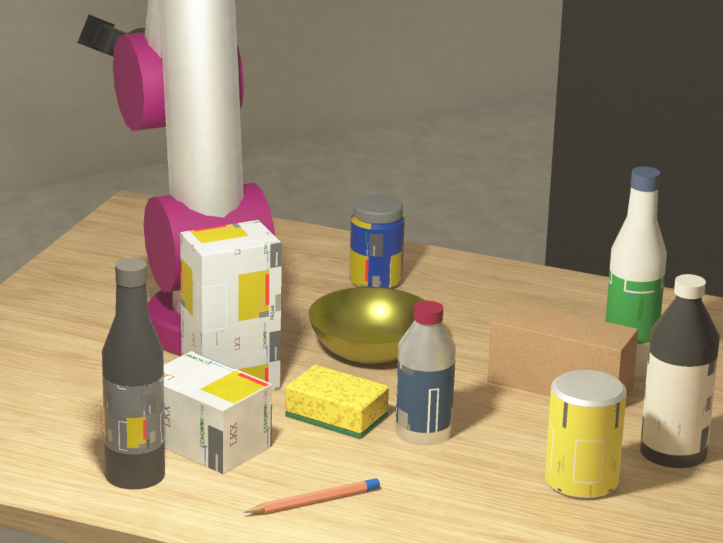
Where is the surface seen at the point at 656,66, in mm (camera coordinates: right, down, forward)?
(505, -350, 3701)

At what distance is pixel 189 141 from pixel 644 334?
53.9 centimetres

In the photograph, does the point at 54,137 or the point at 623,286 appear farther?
the point at 54,137

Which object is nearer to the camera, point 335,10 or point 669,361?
point 669,361

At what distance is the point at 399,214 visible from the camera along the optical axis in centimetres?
253.7

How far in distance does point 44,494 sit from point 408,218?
2.854 metres

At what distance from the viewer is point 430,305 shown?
2.204 meters

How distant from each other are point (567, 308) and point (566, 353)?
234 mm

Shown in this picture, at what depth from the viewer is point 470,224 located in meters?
4.909

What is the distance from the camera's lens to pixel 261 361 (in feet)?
7.584

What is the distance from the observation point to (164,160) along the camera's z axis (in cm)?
519.4

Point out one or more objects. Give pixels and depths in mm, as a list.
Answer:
- bottle (680,380): 2164 mm

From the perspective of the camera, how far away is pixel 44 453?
7.215ft

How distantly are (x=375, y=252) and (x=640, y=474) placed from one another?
493 millimetres

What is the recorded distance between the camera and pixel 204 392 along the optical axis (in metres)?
2.171

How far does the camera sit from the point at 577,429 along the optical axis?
2.110 metres

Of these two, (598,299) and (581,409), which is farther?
(598,299)

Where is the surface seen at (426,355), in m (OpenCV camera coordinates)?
(0.065, 0.085, 2.192)
